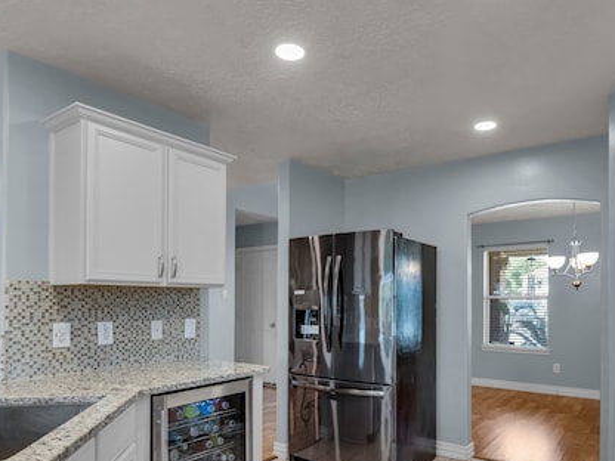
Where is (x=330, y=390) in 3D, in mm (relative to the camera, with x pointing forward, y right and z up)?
(3567, 175, -1193)

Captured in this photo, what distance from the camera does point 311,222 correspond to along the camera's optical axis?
433 cm

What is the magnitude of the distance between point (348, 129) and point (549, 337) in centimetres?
473

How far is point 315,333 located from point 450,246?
1374mm

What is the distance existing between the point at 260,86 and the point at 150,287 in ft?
4.14

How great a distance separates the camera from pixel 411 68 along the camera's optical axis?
8.07ft

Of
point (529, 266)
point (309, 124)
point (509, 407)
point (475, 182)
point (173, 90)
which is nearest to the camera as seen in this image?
point (173, 90)

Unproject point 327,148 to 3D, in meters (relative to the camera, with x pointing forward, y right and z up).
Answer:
(3.82, 0.16, 0.63)

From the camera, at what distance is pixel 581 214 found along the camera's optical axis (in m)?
6.19

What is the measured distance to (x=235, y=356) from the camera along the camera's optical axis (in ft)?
22.6

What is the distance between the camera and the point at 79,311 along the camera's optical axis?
2531 millimetres

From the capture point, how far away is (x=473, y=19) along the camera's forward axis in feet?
6.58

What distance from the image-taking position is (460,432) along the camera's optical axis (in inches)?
151

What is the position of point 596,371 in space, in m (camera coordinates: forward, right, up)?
(5.95, 3.71, -1.81)

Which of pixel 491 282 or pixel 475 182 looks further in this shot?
pixel 491 282

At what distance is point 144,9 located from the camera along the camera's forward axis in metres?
2.02

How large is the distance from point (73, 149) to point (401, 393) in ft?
8.33

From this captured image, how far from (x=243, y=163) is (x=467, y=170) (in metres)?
1.91

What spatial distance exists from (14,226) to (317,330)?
6.88 ft

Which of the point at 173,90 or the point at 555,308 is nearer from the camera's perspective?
the point at 173,90

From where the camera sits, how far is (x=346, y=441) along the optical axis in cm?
345

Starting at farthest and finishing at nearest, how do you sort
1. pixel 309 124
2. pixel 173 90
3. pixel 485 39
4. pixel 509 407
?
pixel 509 407 → pixel 309 124 → pixel 173 90 → pixel 485 39

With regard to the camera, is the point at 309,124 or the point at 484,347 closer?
the point at 309,124
